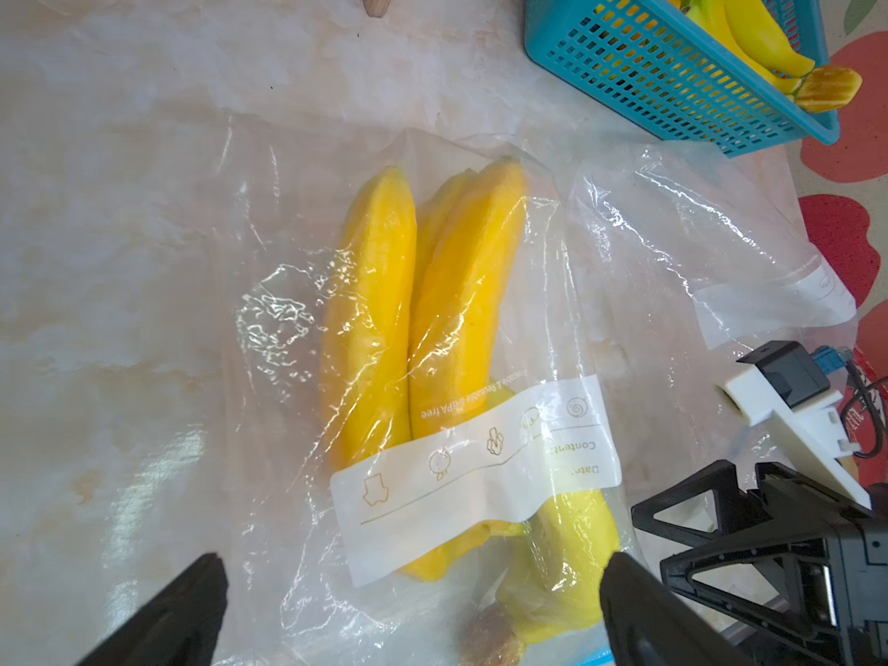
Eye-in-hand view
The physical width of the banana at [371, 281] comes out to 1.4 in.
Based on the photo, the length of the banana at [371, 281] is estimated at 4.7 in.
